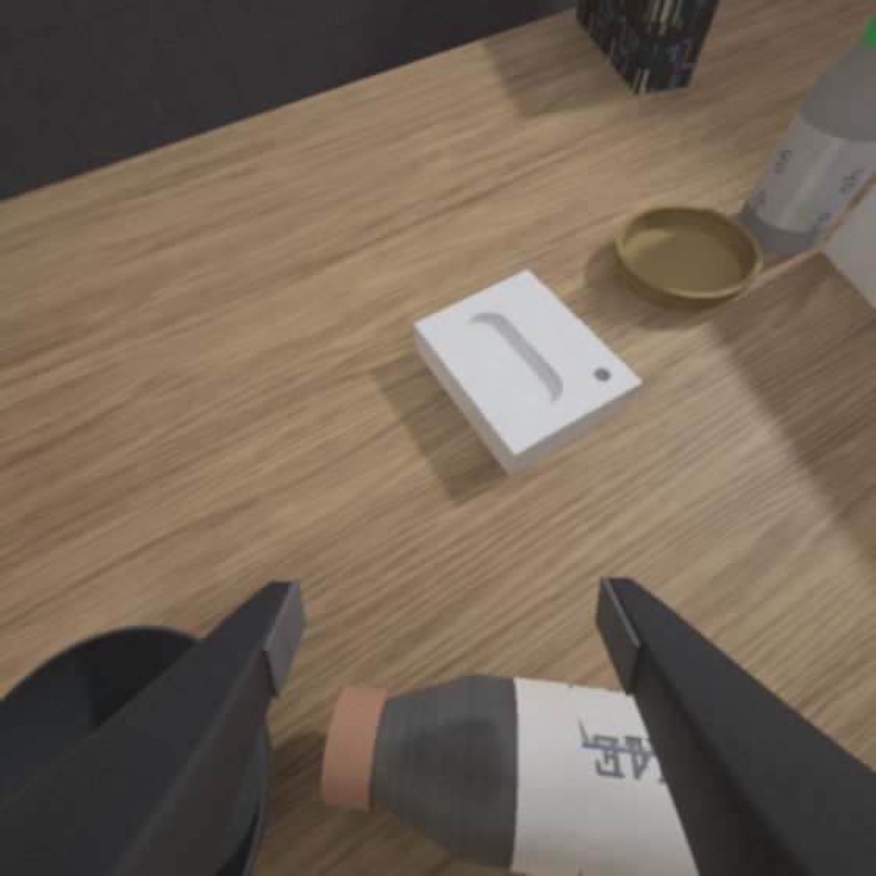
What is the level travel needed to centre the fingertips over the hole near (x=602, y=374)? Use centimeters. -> about 12.3 cm
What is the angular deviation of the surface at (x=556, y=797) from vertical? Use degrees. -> about 83 degrees
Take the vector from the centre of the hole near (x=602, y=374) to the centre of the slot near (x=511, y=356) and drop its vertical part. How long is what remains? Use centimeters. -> about 4.1 cm
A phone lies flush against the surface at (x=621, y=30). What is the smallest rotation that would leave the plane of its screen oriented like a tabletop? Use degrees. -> about 90 degrees
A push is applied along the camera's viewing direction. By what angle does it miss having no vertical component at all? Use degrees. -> about 61 degrees
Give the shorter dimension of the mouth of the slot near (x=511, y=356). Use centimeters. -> about 2.3 cm
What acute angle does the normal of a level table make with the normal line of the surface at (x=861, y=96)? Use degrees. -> about 65 degrees
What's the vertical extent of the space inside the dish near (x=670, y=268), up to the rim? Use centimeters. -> about 1.1 cm
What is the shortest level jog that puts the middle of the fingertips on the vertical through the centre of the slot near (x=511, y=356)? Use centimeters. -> about 11.8 cm
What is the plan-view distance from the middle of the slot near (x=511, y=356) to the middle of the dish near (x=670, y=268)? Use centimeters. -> about 12.6 cm
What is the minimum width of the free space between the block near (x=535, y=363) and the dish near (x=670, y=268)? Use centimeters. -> about 4.8 cm
